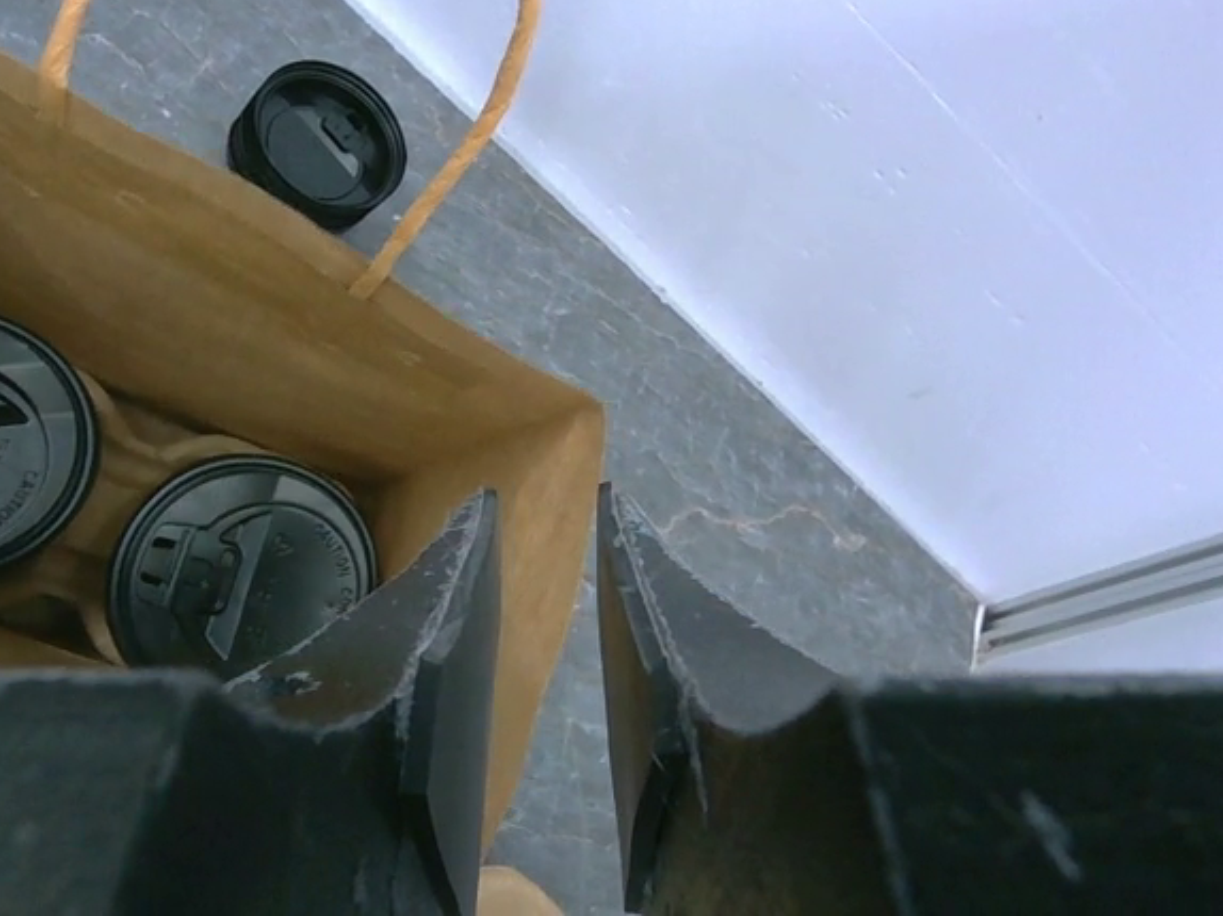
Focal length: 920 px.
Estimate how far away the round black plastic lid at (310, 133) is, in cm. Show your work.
Physical size ≈ 9.1 cm
Edge pixels: (253, 95), (393, 188)
Size in the image = √((393 − 253)² + (188 − 95)²) = 168 px
Distance from the camera = focal length × physical size / size in the image = 920 × 9.1 / 168 = 49.8 cm
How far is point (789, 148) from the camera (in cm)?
61.5
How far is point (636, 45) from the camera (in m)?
0.621
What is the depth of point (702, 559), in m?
0.610
